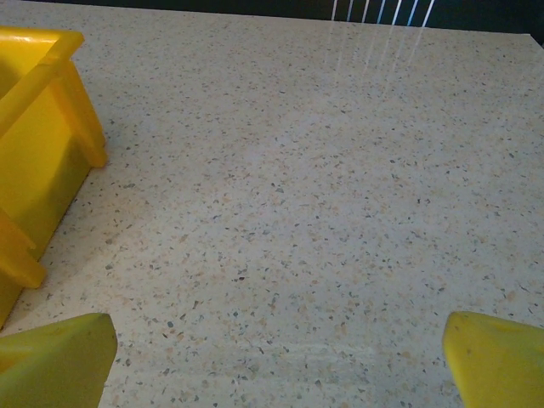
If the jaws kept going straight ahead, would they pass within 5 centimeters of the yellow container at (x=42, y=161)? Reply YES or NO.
NO
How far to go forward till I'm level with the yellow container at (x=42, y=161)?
4.0 inches
